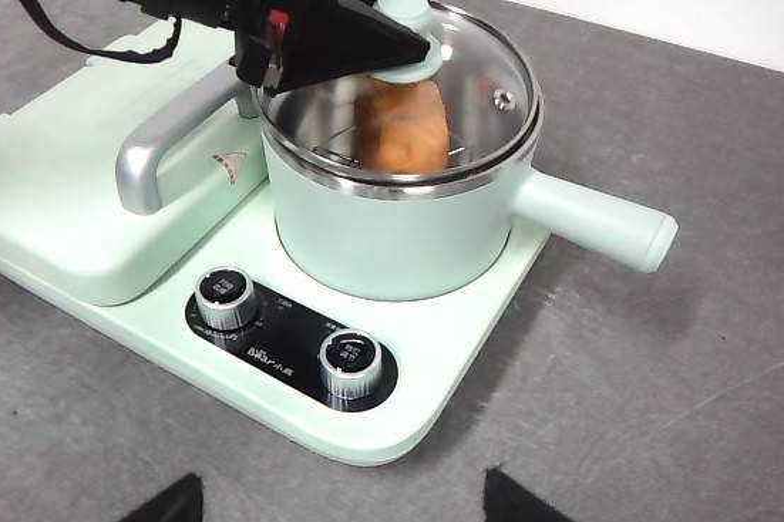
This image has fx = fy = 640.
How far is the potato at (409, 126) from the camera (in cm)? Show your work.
Actual span ≈ 5.6 cm
Endpoints: (355, 125), (449, 128)
Span in pixels = √((449 − 355)² + (128 − 125)²) = 94 px
Distance from the camera = focal length × actual span / span in pixels = 640 × 5.6 / 94 = 38.1 cm
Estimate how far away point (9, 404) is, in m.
0.406
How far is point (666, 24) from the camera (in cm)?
64.0
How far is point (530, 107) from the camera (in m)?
0.344
